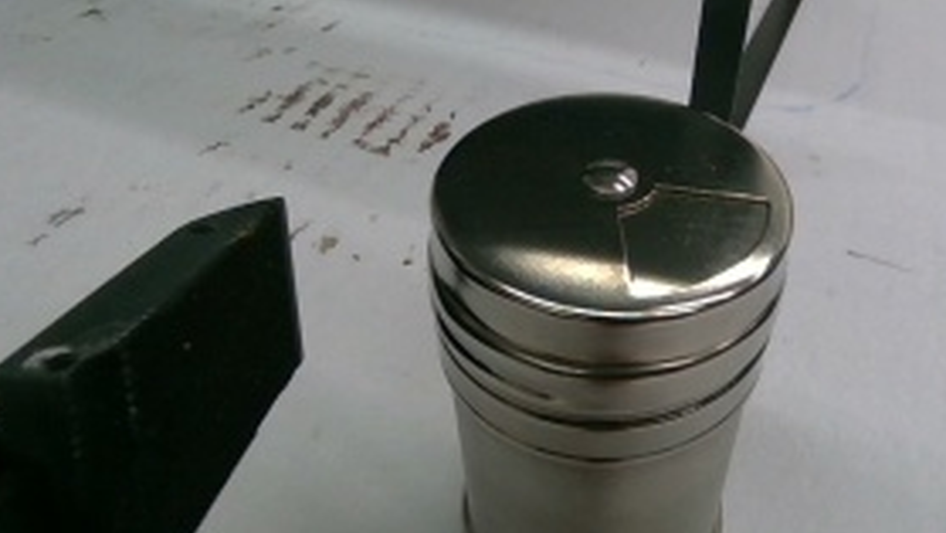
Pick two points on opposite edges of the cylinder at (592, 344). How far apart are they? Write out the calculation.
Real size ≈ 3.5 cm
Edges: (442, 344), (764, 344)
Size in the image = 764 − 442 = 322 px
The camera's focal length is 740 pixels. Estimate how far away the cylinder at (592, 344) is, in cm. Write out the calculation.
Distance = focal length × real size ÷ size in the image = 740 × 3.5 ÷ 322 = 8.0 cm
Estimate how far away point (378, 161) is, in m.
0.22
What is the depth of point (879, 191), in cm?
21.2
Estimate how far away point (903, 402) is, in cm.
15.4
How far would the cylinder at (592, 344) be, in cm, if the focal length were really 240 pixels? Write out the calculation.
Distance = focal length × real size ÷ size in the image = 240 × 3.5 ÷ 322 = 2.6 cm
